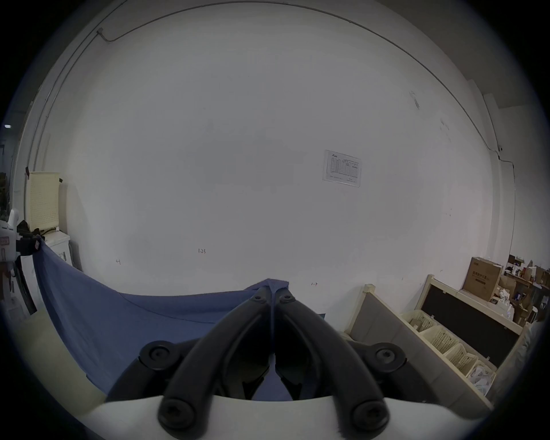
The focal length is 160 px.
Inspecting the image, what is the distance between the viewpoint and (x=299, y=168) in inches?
30.01

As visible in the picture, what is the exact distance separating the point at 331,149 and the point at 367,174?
0.837 ft

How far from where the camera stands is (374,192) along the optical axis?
816 mm

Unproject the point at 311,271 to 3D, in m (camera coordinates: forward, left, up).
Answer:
(0.829, -0.195, -0.276)

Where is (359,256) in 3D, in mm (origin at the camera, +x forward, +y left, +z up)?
(849, -488, -210)

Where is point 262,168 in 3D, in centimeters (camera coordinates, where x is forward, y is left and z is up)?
(74.6, 5.9, 24.8)

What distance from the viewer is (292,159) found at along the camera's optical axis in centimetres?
75.4

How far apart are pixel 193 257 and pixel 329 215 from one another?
736 millimetres

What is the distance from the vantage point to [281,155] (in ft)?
2.451

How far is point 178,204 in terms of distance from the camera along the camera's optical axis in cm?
72.5

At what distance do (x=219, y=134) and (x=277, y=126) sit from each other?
29.3 centimetres

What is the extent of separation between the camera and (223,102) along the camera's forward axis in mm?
681

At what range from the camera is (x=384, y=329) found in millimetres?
552

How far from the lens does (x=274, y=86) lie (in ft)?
2.267

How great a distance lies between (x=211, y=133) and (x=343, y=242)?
2.920ft

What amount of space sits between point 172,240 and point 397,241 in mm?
1355

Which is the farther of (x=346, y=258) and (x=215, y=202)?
(x=346, y=258)

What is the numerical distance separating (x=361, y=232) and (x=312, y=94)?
824mm

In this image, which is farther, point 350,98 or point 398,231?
point 398,231

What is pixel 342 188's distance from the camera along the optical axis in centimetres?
79.4

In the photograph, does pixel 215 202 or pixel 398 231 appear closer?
pixel 215 202
